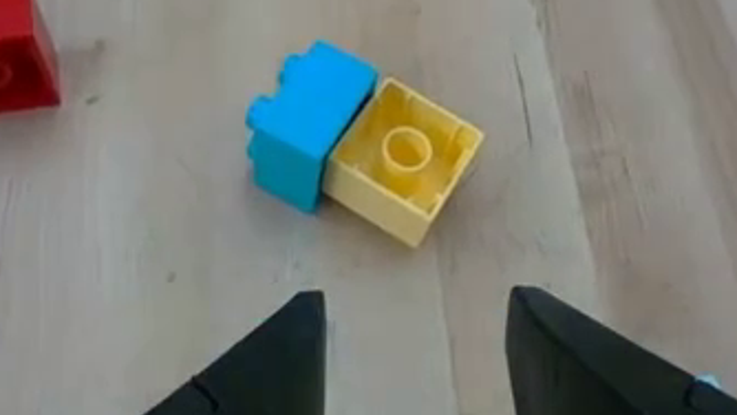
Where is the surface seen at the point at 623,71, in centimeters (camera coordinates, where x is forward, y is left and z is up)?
(23.9, -8.5, 4.6)

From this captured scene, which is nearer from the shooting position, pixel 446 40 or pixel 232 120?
pixel 232 120

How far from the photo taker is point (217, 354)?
0.180 meters

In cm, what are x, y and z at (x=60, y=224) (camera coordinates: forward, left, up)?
(18.8, 8.2, -0.4)

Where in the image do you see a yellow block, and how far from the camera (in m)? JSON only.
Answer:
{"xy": [362, 153], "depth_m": 0.186}

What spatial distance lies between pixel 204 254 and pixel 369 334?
0.049 metres

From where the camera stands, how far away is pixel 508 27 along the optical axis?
24.0 centimetres

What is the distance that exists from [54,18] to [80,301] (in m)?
0.092

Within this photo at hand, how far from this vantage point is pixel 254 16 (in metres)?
0.226

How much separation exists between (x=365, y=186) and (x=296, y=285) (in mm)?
33

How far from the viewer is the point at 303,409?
0.083 metres

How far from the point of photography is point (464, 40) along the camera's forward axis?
235mm

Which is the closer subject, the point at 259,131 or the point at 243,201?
the point at 259,131

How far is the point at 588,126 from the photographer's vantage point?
0.227m

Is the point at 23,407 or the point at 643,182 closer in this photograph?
the point at 23,407

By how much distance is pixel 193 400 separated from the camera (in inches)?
2.74

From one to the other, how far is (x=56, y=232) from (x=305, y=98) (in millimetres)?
75

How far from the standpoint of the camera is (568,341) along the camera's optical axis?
0.086m
